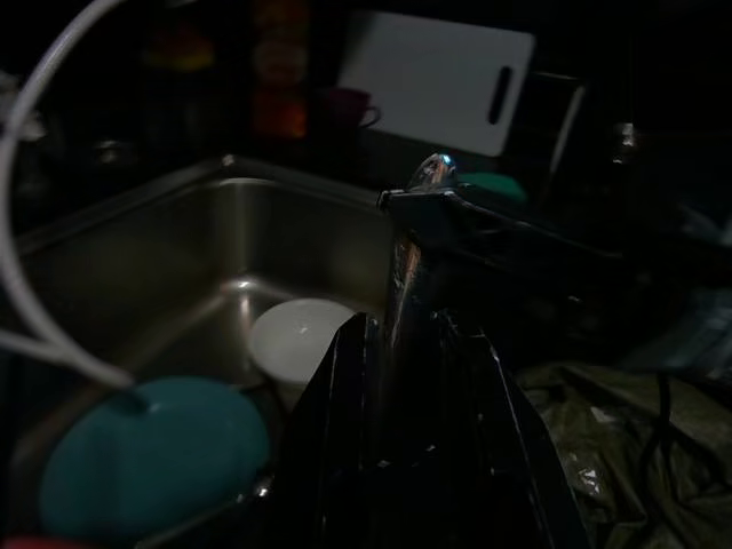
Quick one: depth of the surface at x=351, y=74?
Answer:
It's roughly 73.1 centimetres from the lens.
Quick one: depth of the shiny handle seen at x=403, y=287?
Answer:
It's roughly 10.5 centimetres from the lens.
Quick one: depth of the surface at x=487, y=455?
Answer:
It's roughly 7.0 centimetres from the lens.
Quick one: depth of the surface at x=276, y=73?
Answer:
It's roughly 66.7 centimetres from the lens.
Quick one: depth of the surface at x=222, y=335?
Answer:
It's roughly 58.6 centimetres from the lens.
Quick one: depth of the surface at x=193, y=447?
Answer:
It's roughly 40.2 centimetres from the lens.
